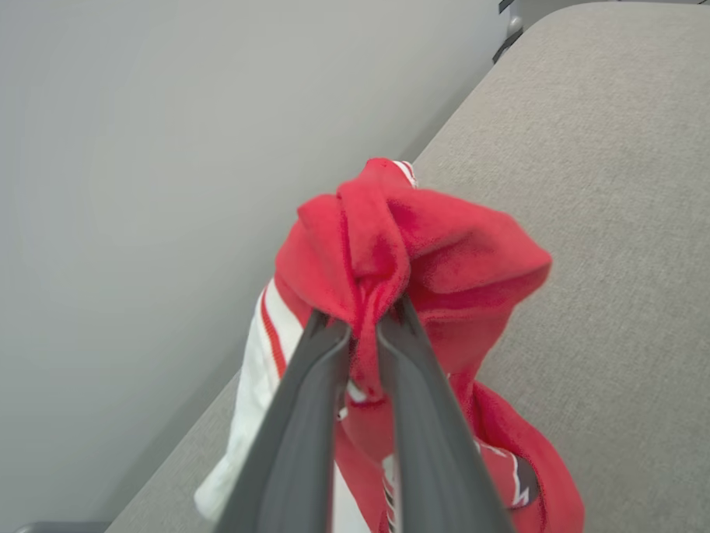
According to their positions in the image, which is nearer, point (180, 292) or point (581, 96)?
point (581, 96)

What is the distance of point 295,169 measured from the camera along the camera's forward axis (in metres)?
0.54

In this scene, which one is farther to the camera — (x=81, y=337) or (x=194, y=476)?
(x=81, y=337)

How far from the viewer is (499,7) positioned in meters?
0.68

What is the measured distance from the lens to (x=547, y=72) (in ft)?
1.51

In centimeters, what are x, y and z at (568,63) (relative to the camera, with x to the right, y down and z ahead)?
(26.3, -25.0, 45.7)

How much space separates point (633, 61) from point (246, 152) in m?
0.47

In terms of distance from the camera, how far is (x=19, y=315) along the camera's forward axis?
38.0 centimetres

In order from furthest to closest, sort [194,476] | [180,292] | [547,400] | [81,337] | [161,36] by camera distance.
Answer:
[180,292], [81,337], [161,36], [194,476], [547,400]

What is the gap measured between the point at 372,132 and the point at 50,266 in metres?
0.46

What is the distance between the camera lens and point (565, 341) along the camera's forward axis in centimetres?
27.6

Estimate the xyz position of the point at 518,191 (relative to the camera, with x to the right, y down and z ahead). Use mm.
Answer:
(158, -73, 367)

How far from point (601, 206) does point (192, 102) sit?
0.41 metres

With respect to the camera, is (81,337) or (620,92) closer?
(620,92)

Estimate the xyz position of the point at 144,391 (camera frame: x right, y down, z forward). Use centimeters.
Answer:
(-30.5, 18.2, 54.5)

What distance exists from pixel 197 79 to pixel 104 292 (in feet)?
0.86

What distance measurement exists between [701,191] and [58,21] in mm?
546

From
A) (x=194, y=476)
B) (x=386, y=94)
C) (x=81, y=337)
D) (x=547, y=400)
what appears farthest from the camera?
(x=386, y=94)

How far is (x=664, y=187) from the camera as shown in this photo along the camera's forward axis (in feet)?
1.05

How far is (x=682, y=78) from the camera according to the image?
0.39m

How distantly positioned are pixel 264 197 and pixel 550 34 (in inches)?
17.83

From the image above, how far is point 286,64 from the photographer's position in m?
0.45

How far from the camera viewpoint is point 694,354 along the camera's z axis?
9.78 inches
